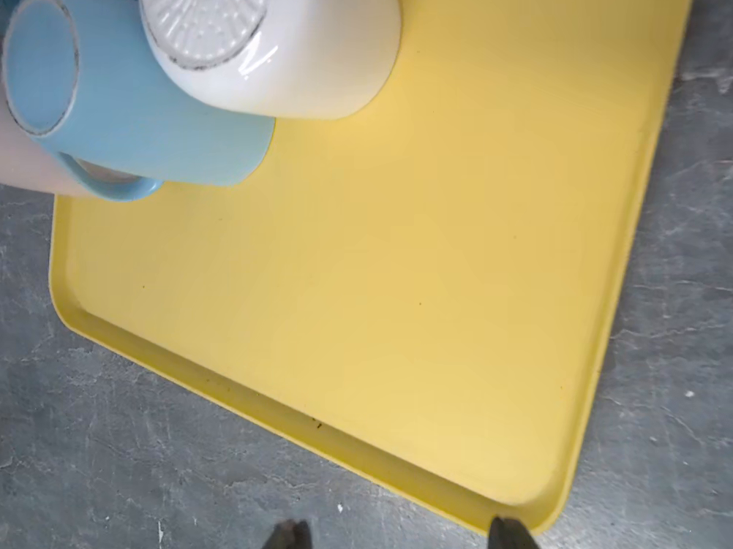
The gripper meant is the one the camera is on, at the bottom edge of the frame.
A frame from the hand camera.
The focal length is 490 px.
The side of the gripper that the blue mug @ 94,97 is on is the left.
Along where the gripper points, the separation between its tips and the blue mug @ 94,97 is 15.5 cm.
